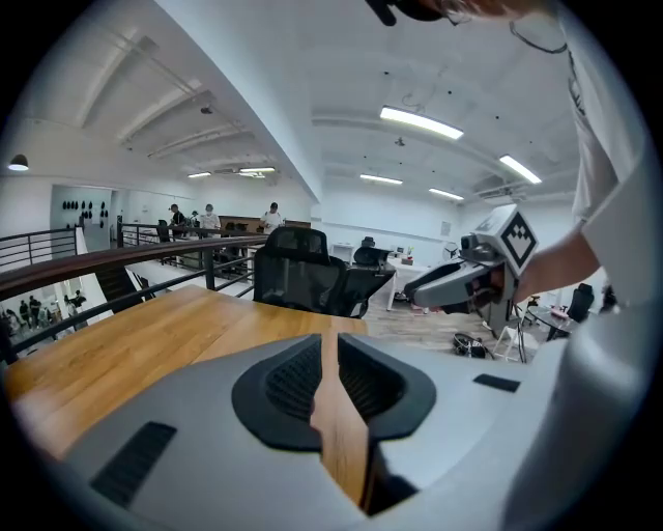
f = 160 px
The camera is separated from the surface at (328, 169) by 5.15 metres.
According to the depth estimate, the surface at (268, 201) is 5.54 metres from the camera.
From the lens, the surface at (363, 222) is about 5.58 metres away.
